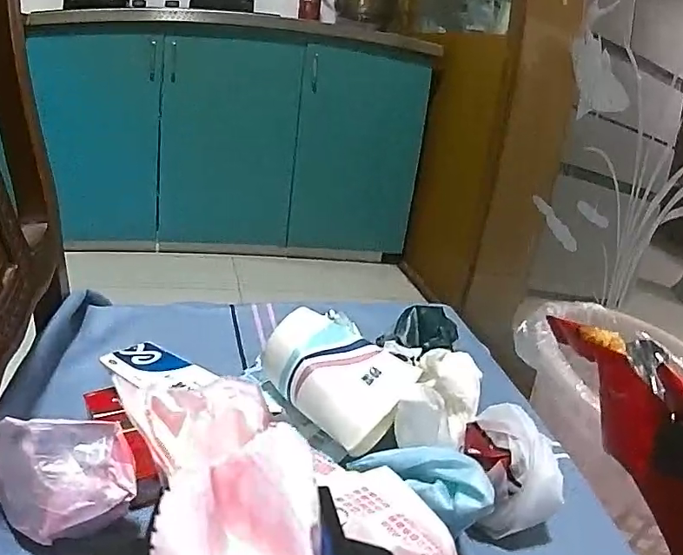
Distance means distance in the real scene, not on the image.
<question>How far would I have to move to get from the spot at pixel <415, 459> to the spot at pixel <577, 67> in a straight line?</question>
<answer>1.10 metres</answer>
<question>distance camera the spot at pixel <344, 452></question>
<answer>0.29 metres</answer>
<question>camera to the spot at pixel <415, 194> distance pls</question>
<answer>1.85 metres</answer>
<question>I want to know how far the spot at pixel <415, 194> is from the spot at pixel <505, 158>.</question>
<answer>0.53 metres</answer>
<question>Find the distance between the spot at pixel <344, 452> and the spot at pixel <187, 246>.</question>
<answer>1.50 metres</answer>
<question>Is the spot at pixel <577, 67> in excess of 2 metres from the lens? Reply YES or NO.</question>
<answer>NO</answer>
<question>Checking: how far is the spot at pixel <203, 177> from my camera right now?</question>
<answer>1.61 metres</answer>
